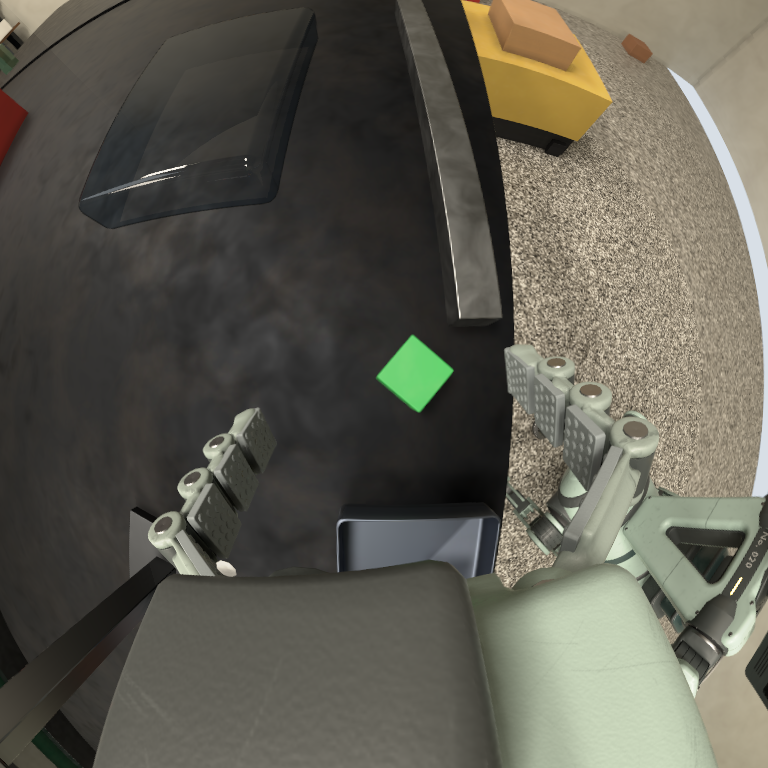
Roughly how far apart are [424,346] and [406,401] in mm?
56

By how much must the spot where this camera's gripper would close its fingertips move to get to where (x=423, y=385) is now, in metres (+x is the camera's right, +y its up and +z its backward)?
(0.039, 0.006, -0.168)

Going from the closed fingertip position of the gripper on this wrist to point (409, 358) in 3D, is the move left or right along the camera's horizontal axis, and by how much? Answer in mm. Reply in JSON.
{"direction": "right", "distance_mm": 25}

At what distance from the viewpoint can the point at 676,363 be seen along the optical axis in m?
1.27

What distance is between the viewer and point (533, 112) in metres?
0.96

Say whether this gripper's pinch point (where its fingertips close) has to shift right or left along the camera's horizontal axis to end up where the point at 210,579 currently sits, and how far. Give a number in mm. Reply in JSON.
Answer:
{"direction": "left", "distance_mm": 16}

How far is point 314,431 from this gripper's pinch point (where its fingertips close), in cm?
23.6

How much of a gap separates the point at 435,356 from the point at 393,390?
0.05 m

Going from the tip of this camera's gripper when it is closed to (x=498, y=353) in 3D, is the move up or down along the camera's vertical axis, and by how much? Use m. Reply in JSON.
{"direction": "up", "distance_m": 0.044}

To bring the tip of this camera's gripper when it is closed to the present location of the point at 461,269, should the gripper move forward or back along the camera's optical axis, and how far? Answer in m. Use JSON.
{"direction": "forward", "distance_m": 0.176}

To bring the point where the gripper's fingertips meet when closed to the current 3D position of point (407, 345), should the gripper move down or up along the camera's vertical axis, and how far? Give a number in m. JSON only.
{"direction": "up", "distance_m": 0.044}

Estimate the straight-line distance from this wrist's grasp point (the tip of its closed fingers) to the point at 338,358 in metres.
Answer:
0.23

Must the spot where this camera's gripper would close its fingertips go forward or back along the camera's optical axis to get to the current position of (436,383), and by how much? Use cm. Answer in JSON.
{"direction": "forward", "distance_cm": 16.9}

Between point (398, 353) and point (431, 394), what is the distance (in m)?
0.05

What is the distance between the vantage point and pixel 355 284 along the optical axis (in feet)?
1.21

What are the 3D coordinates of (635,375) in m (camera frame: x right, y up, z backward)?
(1.204, 0.041, -1.252)

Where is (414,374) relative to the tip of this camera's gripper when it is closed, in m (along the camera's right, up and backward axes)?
(0.030, 0.016, -0.168)

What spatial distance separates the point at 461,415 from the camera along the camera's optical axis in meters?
0.38

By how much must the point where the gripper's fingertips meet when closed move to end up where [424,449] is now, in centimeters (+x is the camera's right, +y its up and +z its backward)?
(4.7, -6.9, -22.3)

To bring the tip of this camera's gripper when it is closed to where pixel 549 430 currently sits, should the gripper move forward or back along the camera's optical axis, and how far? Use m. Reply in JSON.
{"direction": "back", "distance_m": 0.044}
